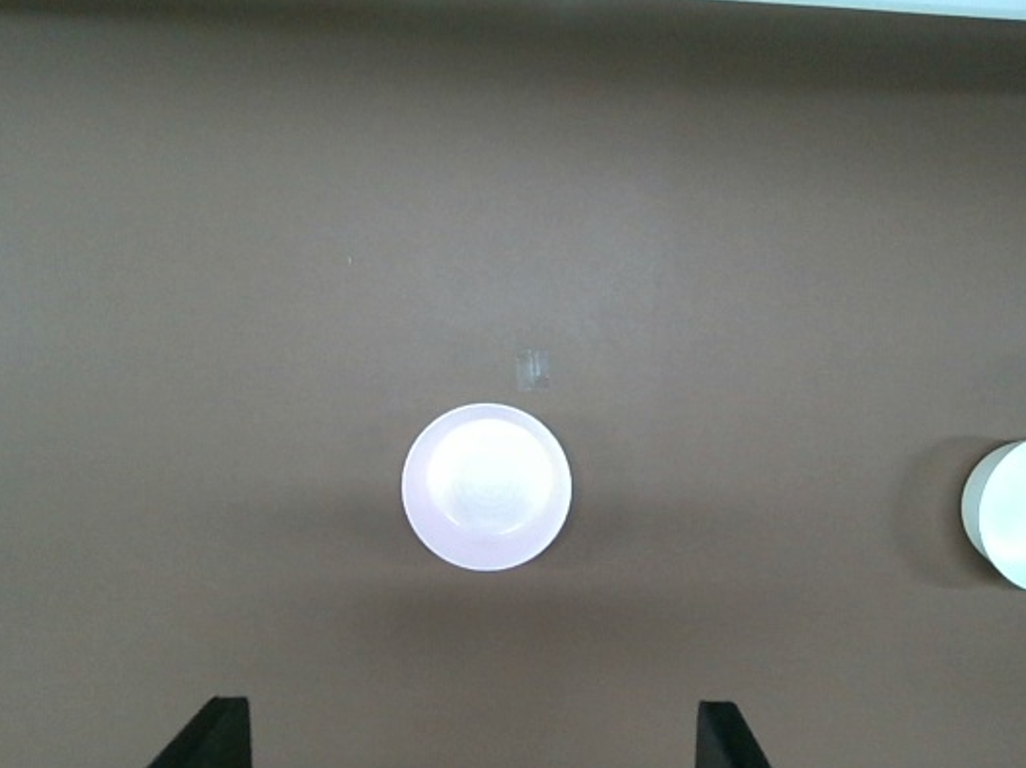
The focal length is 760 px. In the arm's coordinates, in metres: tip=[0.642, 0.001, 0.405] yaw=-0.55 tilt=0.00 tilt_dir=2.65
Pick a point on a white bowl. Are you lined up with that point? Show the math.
White bowl: at (486, 474)
Where the gripper would land: (515, 463)
Error right in the image ≈ -0.022 m
Error up in the image ≈ -0.009 m
Image right, in the arm's axes = (cos(yaw), sin(yaw)) = (cos(-0.55), sin(-0.55)) = (0.853, -0.523)
Image up, in the arm's axes = (-sin(yaw), cos(yaw)) = (0.523, 0.853)
Move = error right * image right + error up * image up = -0.022 * (0.853, -0.523) + (-0.009) * (0.523, 0.853) = (-0.023, 0.004) m
Goal = tip + move = (0.642, 0.001) + (-0.023, 0.004) = (0.619, 0.005) m
Length of the move = sqrt((-0.023)^2 + 0.004^2) = 0.023 m
Lined up (within 0.02 m)? 0.023 >= 0.02, so no
